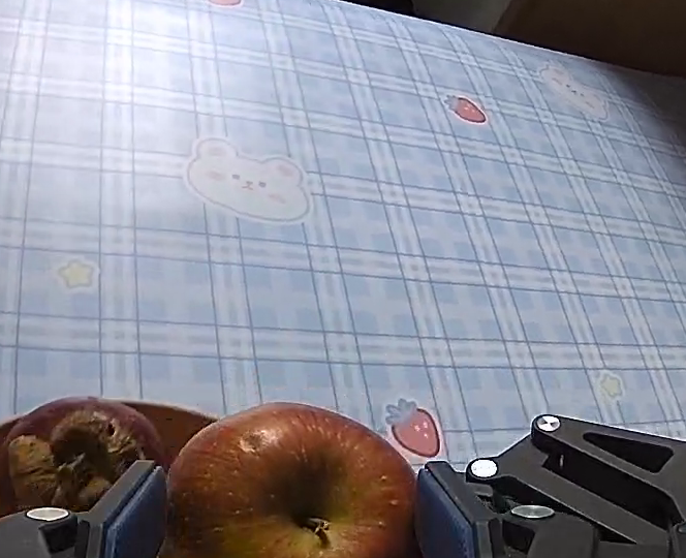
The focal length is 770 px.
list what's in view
apple, dark purplish fruit, brown rounded rim, printed tablecloth, gripper

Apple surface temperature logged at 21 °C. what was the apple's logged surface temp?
The apple's surface was logged at 21 °C.

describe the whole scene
A black gripper with blue pads has its fingers on either side of a red-yellow apple at the bottom of the frame. A dark purplish fruit sits to the left, with a brown curved rim behind it. The rest is a blue and white checked cover printed with bears, strawberries and stars, with a dark area at the top right.

How far is the point at x=82, y=450 from where the picture was taken (centimetres)? A rough figure will do.
21 centimeters

Which is closer to where the photo was taken from, the spot at x=442, y=386 or the red apple at x=299, y=532?
The red apple at x=299, y=532

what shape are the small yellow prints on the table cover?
five-pointed stars

